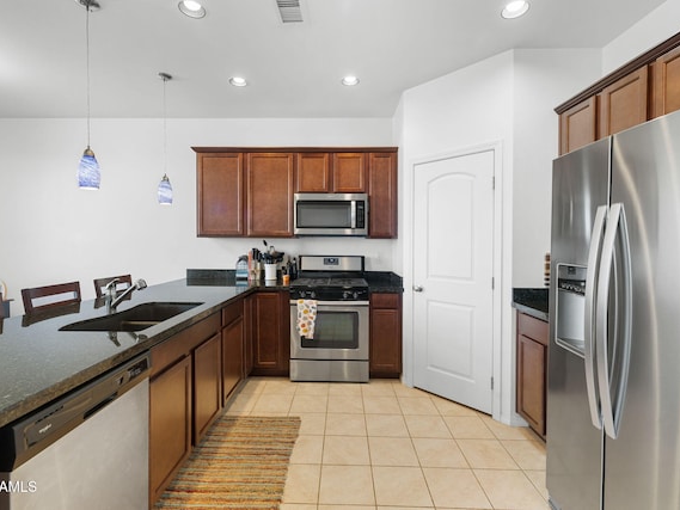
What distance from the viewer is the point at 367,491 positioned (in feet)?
5.77

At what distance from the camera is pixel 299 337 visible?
312 cm

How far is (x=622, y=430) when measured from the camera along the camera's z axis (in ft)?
3.98

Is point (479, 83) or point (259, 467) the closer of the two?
point (259, 467)

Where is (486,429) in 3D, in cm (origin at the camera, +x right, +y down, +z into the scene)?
(105, 125, 242)

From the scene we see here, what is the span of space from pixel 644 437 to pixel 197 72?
3493 millimetres

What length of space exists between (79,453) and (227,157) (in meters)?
2.99

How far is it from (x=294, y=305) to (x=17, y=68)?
3118mm

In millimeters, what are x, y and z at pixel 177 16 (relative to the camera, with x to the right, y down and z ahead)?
(-1036, -1516, 2028)

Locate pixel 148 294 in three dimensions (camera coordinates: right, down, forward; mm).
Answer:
(-1508, 310, 2498)

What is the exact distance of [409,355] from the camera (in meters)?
3.09

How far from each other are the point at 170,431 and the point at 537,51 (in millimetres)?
3376

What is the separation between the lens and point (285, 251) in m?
3.79

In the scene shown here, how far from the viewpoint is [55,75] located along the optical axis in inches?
108

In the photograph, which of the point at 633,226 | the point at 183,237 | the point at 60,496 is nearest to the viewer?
the point at 60,496

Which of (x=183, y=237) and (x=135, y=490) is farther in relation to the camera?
(x=183, y=237)

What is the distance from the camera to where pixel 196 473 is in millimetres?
1827

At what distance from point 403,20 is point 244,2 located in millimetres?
994

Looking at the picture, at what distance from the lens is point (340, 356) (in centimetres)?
313

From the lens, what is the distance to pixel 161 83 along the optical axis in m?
2.92

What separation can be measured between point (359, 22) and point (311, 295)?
217 centimetres

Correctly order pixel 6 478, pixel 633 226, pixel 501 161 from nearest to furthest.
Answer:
1. pixel 6 478
2. pixel 633 226
3. pixel 501 161
